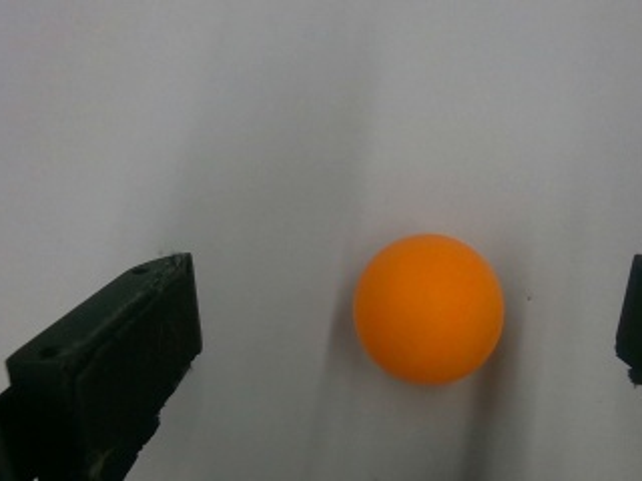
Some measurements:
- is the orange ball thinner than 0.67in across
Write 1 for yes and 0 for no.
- 0
